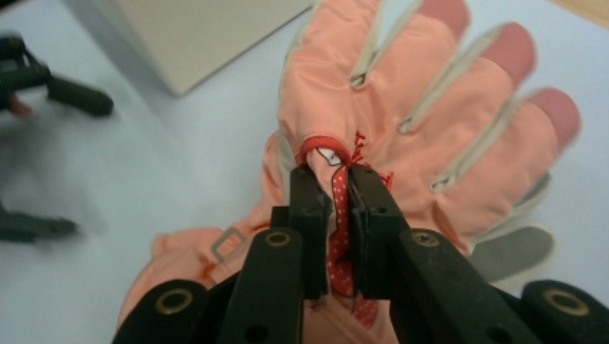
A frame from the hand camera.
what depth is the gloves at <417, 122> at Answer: 141 millimetres
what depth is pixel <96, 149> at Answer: 232 millimetres
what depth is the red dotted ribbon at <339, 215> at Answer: 94 millimetres
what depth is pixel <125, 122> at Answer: 240 millimetres
